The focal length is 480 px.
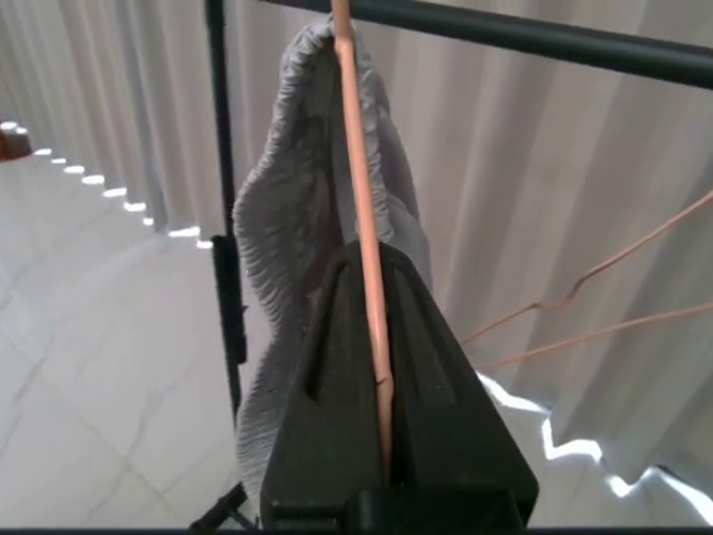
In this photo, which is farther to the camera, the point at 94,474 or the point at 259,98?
the point at 259,98

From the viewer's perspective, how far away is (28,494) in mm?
1105

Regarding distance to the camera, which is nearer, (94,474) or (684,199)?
(684,199)

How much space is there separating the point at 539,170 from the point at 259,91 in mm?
891

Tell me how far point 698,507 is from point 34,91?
2999 mm

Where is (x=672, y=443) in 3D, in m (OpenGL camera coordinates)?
(0.747, -0.418, -1.162)

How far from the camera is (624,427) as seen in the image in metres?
1.233

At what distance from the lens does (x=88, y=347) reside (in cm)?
150.8

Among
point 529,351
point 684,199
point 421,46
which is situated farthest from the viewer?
point 529,351

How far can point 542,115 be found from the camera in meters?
1.044

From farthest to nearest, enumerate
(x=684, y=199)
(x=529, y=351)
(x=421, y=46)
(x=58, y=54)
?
(x=58, y=54), (x=529, y=351), (x=421, y=46), (x=684, y=199)

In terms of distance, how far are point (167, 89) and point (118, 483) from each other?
1334 millimetres

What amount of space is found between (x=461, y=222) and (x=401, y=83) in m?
0.386

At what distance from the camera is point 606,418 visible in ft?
4.096

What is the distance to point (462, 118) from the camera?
1148mm

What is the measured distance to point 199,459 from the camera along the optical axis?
1234mm

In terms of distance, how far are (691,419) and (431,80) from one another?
0.985m

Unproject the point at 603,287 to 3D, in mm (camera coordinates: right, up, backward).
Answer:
(567, -46, -1126)

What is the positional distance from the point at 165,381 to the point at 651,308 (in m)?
1.311

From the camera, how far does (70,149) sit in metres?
2.276

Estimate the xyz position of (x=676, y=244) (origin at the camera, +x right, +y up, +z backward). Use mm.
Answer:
(637, 46, -979)

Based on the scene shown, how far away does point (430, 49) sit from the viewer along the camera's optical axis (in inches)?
43.62
